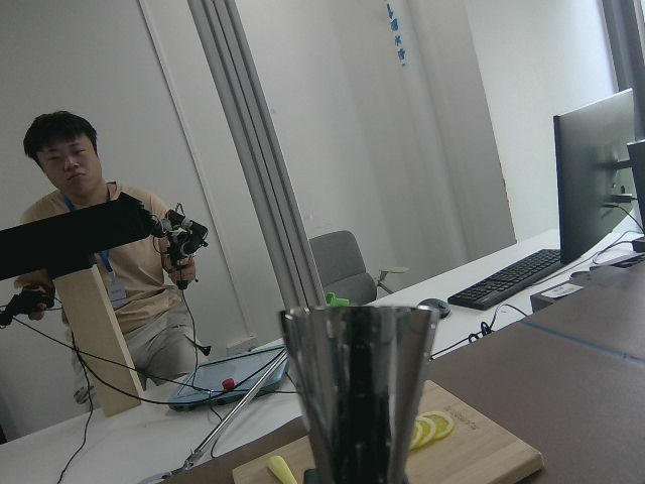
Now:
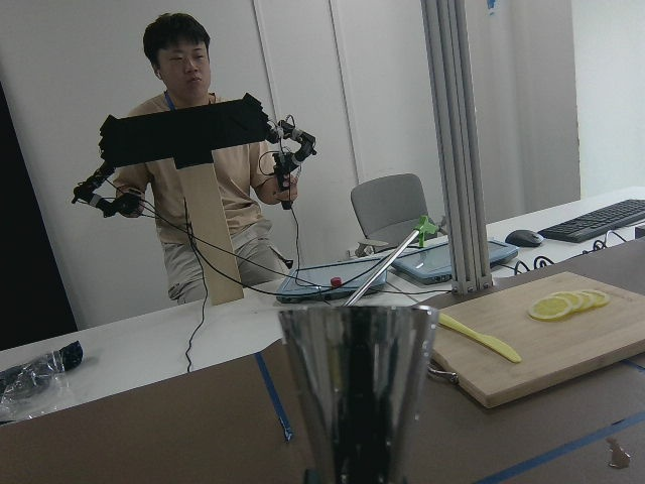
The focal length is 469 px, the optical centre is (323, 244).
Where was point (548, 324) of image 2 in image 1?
hidden
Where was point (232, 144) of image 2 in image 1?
[114, 245]
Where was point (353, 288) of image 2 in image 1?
[244, 391]
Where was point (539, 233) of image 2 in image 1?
[448, 300]
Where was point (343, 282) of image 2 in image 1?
[236, 384]
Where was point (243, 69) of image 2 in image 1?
[164, 142]
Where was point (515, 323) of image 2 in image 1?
hidden
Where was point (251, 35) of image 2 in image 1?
[169, 109]
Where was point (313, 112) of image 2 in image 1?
[242, 177]
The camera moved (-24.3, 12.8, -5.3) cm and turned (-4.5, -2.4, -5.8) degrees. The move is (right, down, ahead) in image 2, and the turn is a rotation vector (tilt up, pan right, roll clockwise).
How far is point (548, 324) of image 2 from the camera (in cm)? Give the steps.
In image 1: hidden, so can't triangulate
Depth ≈ 64.5 cm
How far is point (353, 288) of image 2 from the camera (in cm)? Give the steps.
In image 1: (244, 391)
Lens distortion: small
Corrected for the turn = (244, 391) rotated by (4.5, 2.4, 5.8) degrees = (253, 343)
Shift in x = 253 − 353 = -100 px
Pixels from centre = 253 − 323 = -70 px
Depth = (focal length × move right − pixels from centre × move ahead) ÷ shift = (469 × (-24.3) − (-70) × (-5.3)) ÷ (-100) = (-11396.7 − 371) ÷ (-100) = -11767.7 ÷ (-100) = 117.7 cm
